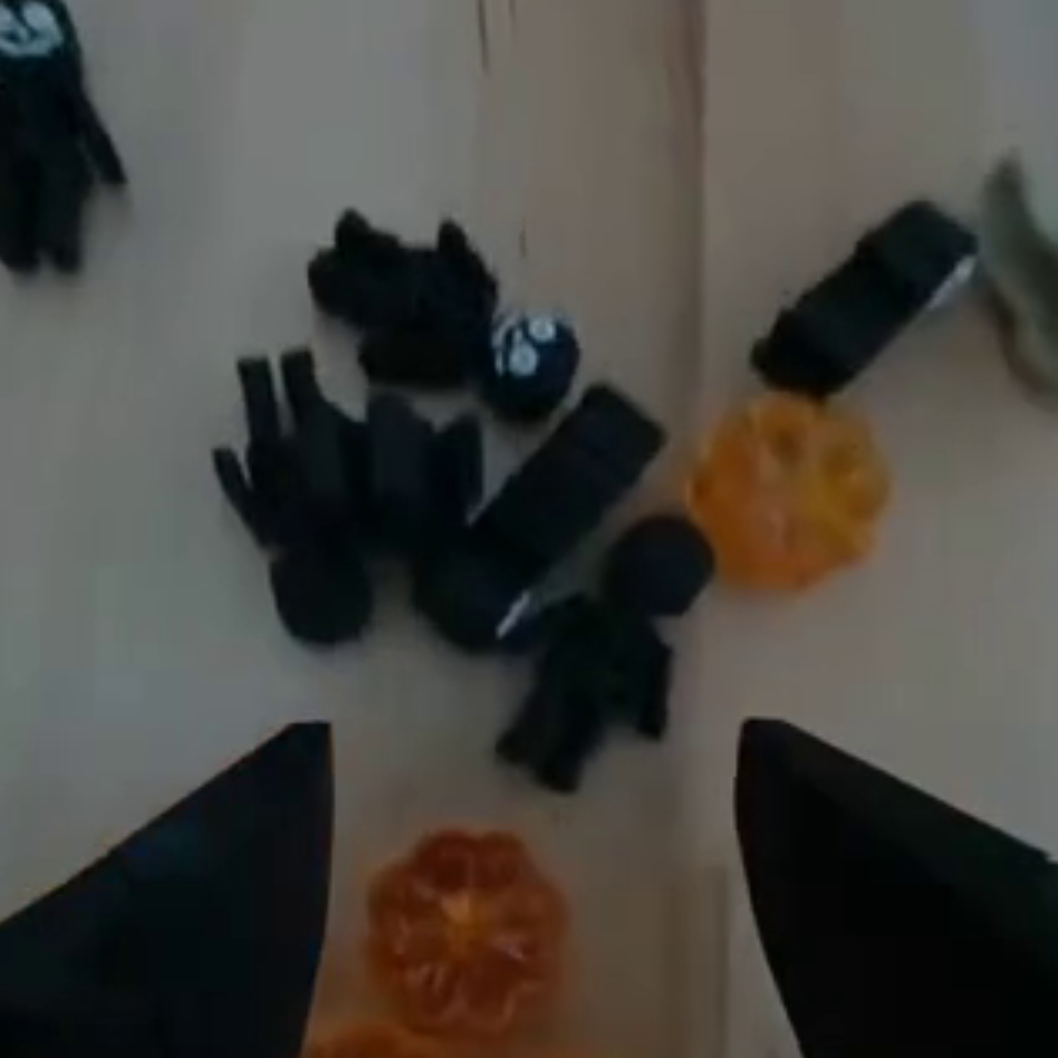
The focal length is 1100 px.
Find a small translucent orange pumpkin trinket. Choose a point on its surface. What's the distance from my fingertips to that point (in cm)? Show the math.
Where the fingertips would meet: pixel (520, 768), depth: about 10.9 cm
Small translucent orange pumpkin trinket: pixel (791, 480), depth: about 12.8 cm
Forward = object depth - fingertip depth = 12.8 - 10.9 = 1.9 cm
Right of the fingertips: about 3.4 cm
Down from the fingertips: about -3.0 cm
Distance = sqrt(forward^2 + right^2 + down^2) = sqrt(1.9^2 + 3.4^2 + (-3.0)^2) = 4.9 cm
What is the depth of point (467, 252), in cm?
13.3
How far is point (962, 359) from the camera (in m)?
0.15
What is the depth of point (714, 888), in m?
0.13
